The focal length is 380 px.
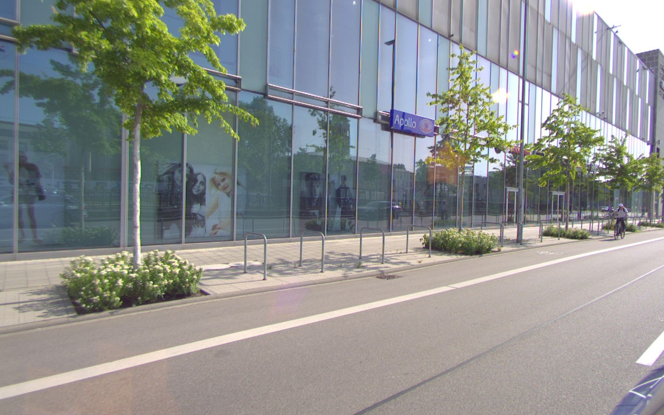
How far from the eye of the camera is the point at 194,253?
9865 millimetres

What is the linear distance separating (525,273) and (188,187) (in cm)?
944

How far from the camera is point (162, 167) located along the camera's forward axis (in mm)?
10294

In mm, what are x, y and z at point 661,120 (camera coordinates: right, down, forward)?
(41879, -10656, 47311)

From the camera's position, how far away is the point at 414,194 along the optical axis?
16.7m

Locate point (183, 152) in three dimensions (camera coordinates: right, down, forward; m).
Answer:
(-4.48, -1.60, 11.48)

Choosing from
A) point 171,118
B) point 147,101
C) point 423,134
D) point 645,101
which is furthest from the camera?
point 645,101

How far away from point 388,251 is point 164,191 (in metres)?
6.63

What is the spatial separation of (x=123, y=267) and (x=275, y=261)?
3557 millimetres

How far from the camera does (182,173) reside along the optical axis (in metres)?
10.3

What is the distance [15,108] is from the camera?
26.2 ft

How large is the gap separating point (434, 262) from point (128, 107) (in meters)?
7.73

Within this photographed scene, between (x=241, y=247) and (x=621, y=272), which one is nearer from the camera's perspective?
(x=621, y=272)

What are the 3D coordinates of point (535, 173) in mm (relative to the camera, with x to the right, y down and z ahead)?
(16099, -2619, 29679)

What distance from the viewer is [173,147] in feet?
34.4

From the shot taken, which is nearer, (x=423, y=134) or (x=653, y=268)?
(x=653, y=268)

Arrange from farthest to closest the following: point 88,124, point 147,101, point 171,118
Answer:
point 88,124, point 171,118, point 147,101

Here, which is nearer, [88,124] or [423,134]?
[88,124]

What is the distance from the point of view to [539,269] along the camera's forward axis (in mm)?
8920

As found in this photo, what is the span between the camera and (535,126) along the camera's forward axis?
24.4 meters

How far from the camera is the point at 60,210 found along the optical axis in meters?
17.1

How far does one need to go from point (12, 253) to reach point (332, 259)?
7.02 m

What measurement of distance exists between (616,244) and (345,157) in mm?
11997
